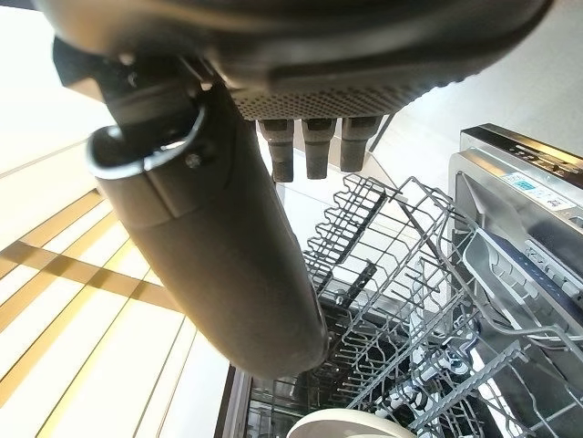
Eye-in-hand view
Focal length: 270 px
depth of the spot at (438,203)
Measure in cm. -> 49.3 centimetres
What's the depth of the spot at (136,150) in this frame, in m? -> 0.056 metres
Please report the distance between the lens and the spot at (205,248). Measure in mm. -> 60 millimetres
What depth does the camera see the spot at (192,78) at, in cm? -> 5.2 centimetres
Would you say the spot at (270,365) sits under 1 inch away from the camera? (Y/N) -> N
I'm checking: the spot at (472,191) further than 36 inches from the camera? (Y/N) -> N
